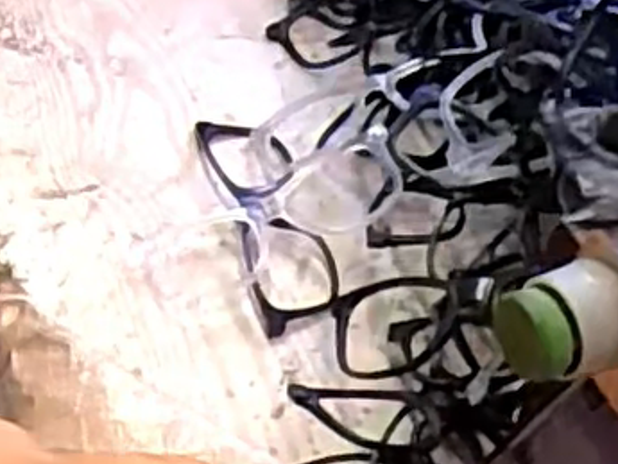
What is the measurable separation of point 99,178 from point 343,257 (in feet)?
0.435

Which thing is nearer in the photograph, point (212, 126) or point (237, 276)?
point (237, 276)

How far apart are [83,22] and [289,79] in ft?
0.412

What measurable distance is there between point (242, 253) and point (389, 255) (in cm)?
7.3

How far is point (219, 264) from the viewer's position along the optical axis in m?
0.545

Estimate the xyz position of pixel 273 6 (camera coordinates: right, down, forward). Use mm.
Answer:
(-22, -133, 653)

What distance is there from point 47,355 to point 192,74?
0.206m

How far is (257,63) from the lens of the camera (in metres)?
0.632

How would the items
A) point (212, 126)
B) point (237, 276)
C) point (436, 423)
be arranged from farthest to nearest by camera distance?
point (212, 126), point (237, 276), point (436, 423)

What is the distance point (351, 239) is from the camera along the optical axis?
0.552 m

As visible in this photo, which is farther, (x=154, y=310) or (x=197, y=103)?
(x=197, y=103)

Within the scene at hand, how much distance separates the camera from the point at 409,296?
21.48 inches

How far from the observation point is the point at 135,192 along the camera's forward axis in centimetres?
56.2

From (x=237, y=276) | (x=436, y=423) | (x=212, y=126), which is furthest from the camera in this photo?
(x=212, y=126)

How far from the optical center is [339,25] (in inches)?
25.43

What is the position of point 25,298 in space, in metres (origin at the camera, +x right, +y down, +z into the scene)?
(-0.135, 0.032, 0.511)

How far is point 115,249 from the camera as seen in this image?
21.31 inches

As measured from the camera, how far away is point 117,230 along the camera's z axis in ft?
1.805

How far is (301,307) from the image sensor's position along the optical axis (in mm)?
536

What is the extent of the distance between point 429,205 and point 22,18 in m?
0.257

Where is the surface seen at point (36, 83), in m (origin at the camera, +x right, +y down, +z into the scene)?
(-0.151, -0.083, 0.598)

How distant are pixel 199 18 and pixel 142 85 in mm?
64

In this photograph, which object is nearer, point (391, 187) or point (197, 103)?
point (391, 187)
